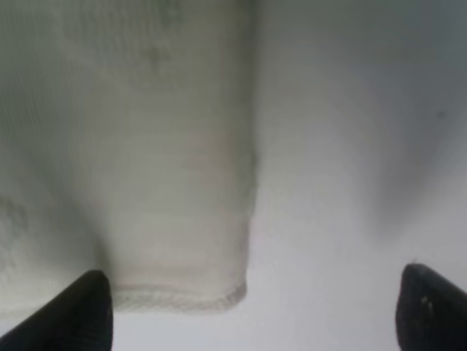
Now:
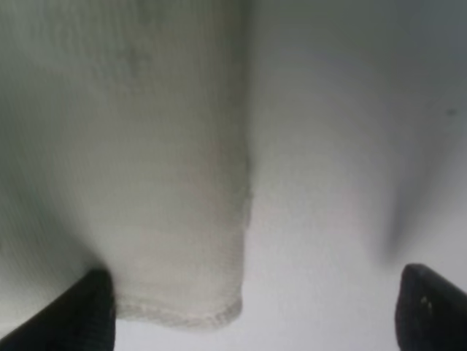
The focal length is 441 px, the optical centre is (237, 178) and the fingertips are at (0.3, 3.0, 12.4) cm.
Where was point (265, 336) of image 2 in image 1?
[268, 319]
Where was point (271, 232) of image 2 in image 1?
[274, 219]
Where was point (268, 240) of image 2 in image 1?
[272, 228]
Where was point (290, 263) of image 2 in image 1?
[292, 249]
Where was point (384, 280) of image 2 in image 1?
[381, 265]
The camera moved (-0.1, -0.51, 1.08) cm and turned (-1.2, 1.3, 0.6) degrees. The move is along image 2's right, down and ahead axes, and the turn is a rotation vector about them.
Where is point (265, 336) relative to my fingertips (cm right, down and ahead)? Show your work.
Same point in image 1: (268, 319)
Lens distortion: small
Without the rotation = (268, 319) rotated by (1.2, -1.3, -0.6) degrees = (259, 308)
Disparity in y = 308 - 336 = -28 px
Pixels from centre = 308 - 178 = 130 px
Depth = (focal length * move down - pixels from centre * move ahead) / disparity = (441 * (-0.51) - 130 * 1.08) / (-28) = (-224.91 - 140.4) / (-28) = -365.31 / (-28) = 13.0 cm
Right of the camera = (x - centre x) * depth / focal length = (265 - 237) * 13.0 / 441 = 0.8 cm
Down from the camera = (y - centre y) * depth / focal length = (336 - 178) * 13.0 / 441 = 4.7 cm
Offset = (right, down, depth) - fingertips = (0.8, 4.7, 13.0) - (0.3, 3.0, 12.4) = (0.5, 1.7, 0.6) cm
Would closing now pinch that exact spot? maybe
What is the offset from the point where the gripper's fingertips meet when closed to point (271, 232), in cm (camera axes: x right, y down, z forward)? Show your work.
Same point in image 1: (274, 219)
Lens distortion: small
Without the rotation = (274, 219) rotated by (1.2, -1.3, -0.6) degrees = (264, 209)
Disparity in y = 209 - 232 = -23 px
Pixels from centre = 209 - 178 = 31 px
Depth = (focal length * move down - pixels from centre * move ahead) / disparity = (441 * (-0.51) - 31 * 1.08) / (-23) = (-224.91 - 33.48) / (-23) = -258.39 / (-23) = 11.2 cm
Right of the camera = (x - centre x) * depth / focal length = (271 - 237) * 11.2 / 441 = 0.9 cm
Down from the camera = (y - centre y) * depth / focal length = (232 - 178) * 11.2 / 441 = 1.4 cm
Offset = (right, down, depth) - fingertips = (0.9, 1.4, 11.2) - (0.3, 3.0, 12.4) = (0.6, -1.6, -1.2) cm
Would closing now pinch that exact spot? no
